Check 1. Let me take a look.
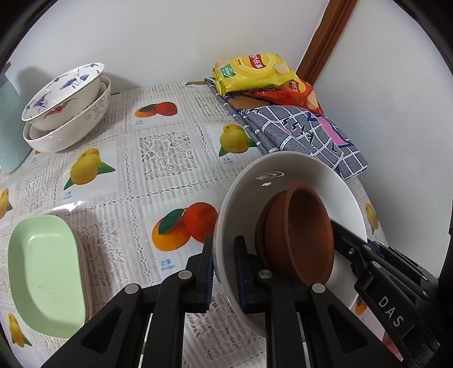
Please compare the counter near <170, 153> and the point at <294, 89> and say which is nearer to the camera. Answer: the counter near <170, 153>
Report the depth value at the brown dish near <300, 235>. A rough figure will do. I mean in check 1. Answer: 13 cm
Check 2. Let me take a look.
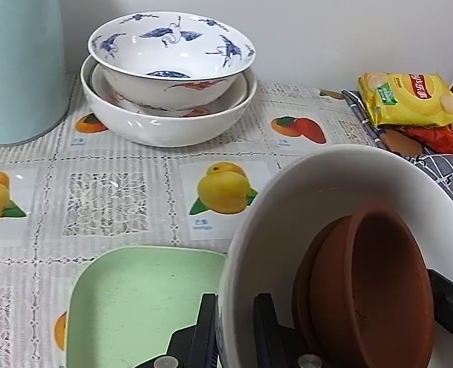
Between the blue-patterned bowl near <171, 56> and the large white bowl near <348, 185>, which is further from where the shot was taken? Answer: the blue-patterned bowl
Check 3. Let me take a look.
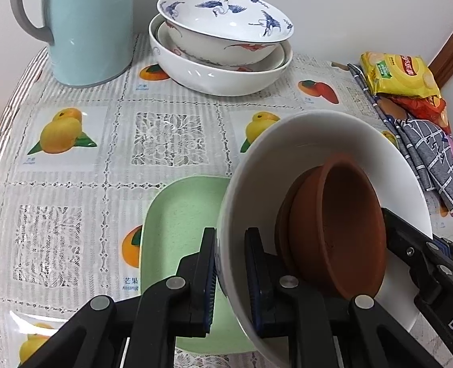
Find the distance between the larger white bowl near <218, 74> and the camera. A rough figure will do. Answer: 24 cm
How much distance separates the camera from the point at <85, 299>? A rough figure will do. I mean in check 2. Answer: 19 cm
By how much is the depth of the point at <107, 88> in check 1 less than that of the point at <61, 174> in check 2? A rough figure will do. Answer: 9 cm
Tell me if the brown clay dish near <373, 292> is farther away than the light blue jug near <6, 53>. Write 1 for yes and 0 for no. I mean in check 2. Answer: 0
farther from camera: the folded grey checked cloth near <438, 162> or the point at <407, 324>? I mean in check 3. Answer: the folded grey checked cloth near <438, 162>
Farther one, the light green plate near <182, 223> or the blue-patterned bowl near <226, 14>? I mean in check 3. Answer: the blue-patterned bowl
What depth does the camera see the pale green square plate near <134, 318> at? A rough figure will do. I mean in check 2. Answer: 21 cm
